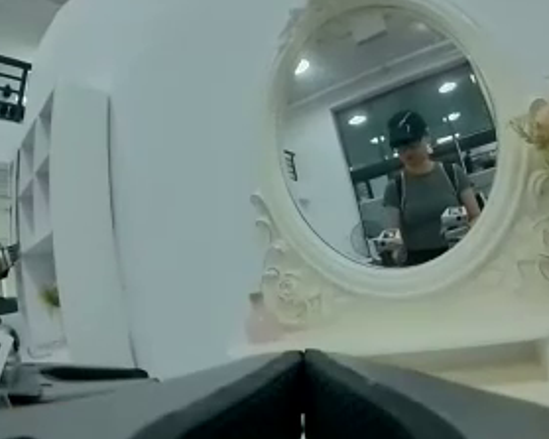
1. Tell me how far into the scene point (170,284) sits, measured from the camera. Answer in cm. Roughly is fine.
About 91 cm.
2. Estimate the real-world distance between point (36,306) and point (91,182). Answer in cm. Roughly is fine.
Looks like 81 cm.
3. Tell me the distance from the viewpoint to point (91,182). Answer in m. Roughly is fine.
Roughly 1.11 m from the viewpoint.
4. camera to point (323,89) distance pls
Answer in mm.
Somewhere near 611 mm.
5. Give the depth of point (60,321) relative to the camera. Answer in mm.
1343 mm from the camera.
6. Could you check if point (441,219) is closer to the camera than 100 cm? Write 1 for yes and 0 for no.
1
